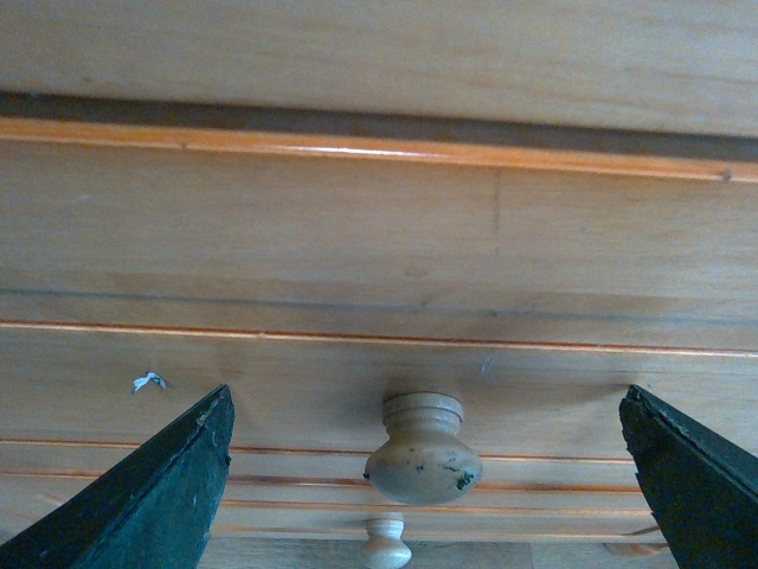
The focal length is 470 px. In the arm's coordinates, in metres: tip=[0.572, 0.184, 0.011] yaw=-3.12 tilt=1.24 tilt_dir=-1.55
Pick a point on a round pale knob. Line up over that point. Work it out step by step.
Round pale knob: pixel (383, 551)
Where the gripper would land: (416, 395)
Error right in the picture: about -0.003 m
Error up in the picture: about 0.006 m (measured parallel to the ground, though from here the point appears below the landing spot)
Picture right, in the arm's axes = (cos(yaw), sin(yaw)) = (cos(-3.12), sin(-3.12)) = (-1.000, -0.022)
Picture up, in the arm's axes = (-sin(yaw), cos(yaw)) = (0.022, -1.000)
Move = error right * picture right + error up * picture up = -0.003 * (-1.000, -0.022) + 0.006 * (0.022, -1.000) = (0.003, -0.006) m
New position = tip + move = (0.572, 0.184) + (0.003, -0.006) = (0.575, 0.178) m
Distance to move = sqrt(0.003^2 + (-0.006)^2) = 0.007 m
Lined up before the move (within 0.02 m)? 0.007 < 0.02, so yes
